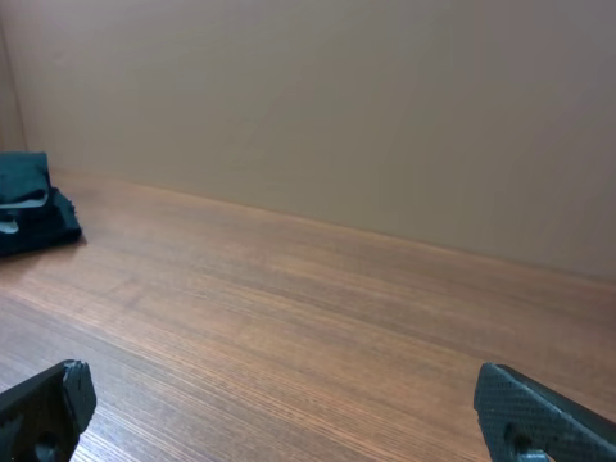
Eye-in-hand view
**Estimate how far from the lens the surface at (35,430) is.**
0.073 m

**The surface at (608,375) nearer to the lens than the surface at (366,62)? Yes or no?**
Yes

**Who's farther from the camera here, the surface at (125,50) or the surface at (22,167)?**
The surface at (125,50)

**Need depth of the surface at (321,146) from the camera.**
0.639 m

**Is the surface at (211,57) more than 1 m from where the picture was taken? Yes or no?**
No

**Distance from the surface at (211,57) to the surface at (366,62)?**
0.256 m

**Please determine how far apart the surface at (35,430) and the surface at (22,167) are.**
0.647 m

